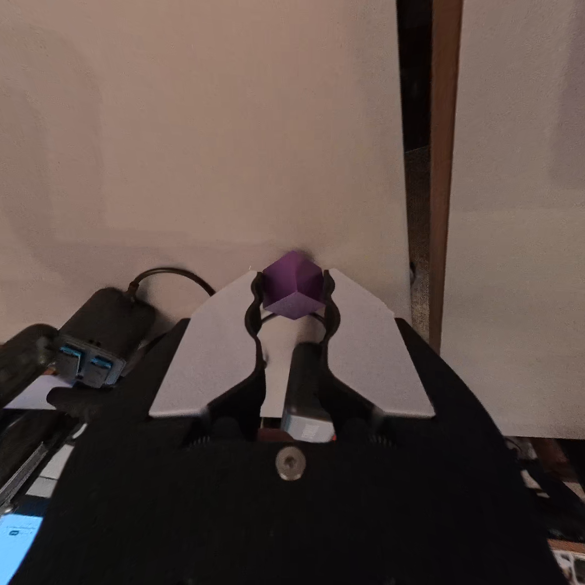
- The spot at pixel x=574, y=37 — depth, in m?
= 0.069
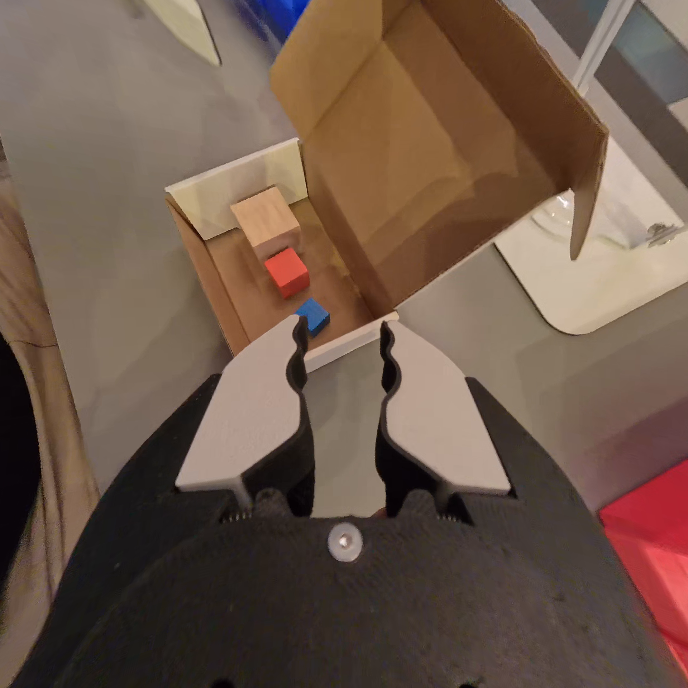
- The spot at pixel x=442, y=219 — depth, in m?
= 0.167
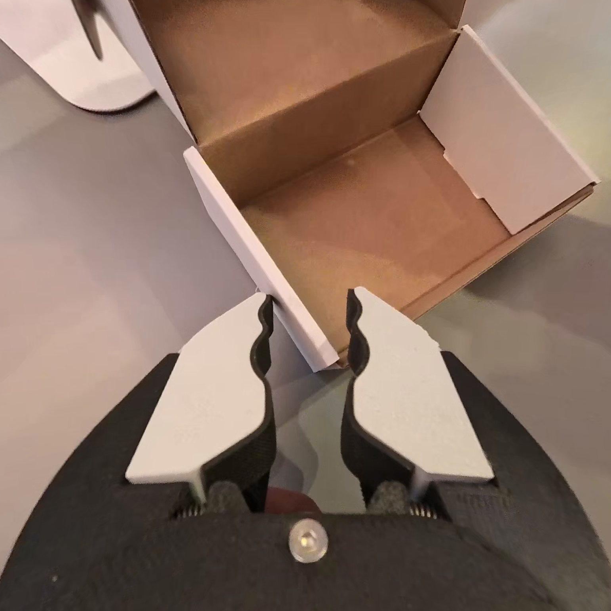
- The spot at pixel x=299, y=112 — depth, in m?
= 0.151
